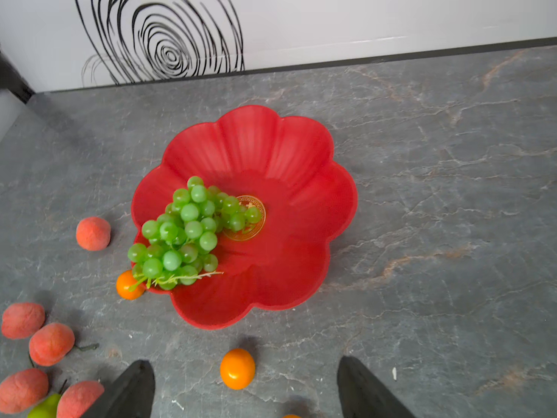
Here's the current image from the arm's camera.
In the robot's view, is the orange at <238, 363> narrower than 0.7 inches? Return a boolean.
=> False
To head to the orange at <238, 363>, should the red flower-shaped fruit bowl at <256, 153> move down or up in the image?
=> down
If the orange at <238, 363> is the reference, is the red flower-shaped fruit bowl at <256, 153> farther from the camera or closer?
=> farther
